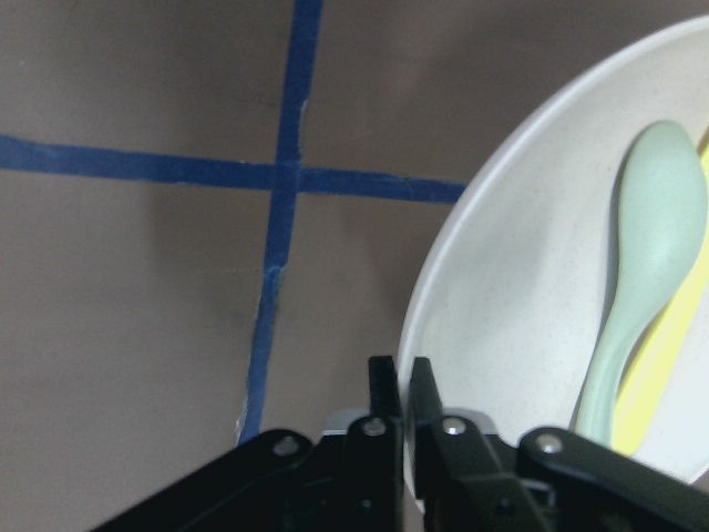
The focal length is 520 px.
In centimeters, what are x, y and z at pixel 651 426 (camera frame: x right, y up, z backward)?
(12.2, -6.8, -21.8)

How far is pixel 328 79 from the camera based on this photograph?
19.4cm

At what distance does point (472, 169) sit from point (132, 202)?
0.462ft

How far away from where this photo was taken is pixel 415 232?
0.766 ft

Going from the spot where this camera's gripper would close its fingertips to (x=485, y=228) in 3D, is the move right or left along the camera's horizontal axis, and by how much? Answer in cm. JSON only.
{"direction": "right", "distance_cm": 2.5}

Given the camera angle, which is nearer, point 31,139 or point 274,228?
point 31,139

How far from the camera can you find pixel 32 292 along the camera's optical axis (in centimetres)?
18.6

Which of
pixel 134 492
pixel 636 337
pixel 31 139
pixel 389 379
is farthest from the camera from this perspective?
pixel 134 492

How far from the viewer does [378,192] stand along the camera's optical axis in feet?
0.72

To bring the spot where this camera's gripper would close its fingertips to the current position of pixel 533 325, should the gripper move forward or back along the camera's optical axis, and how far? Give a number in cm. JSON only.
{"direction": "forward", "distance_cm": 2.6}

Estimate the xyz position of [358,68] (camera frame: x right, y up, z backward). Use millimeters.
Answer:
(-2, 75, -197)

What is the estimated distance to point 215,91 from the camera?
0.18m

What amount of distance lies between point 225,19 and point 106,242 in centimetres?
8.9

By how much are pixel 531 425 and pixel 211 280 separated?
0.14 metres

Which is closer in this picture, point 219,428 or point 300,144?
point 300,144

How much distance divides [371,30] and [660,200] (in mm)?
118

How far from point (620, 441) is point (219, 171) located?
19.0 cm

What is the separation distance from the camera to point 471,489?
85 mm

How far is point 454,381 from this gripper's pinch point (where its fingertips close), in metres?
0.03

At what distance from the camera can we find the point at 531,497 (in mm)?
83

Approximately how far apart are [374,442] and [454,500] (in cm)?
2.0

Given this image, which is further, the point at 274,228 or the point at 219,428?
the point at 219,428

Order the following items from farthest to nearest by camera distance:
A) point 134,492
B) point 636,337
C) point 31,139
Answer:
point 134,492 → point 636,337 → point 31,139

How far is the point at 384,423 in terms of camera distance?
0.12m

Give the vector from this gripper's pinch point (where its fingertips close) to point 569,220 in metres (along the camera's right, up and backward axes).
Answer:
(0.057, 0.053, -0.013)

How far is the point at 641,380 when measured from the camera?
0.20 meters

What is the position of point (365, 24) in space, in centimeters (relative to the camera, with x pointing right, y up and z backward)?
(0.0, 8.9, -19.2)
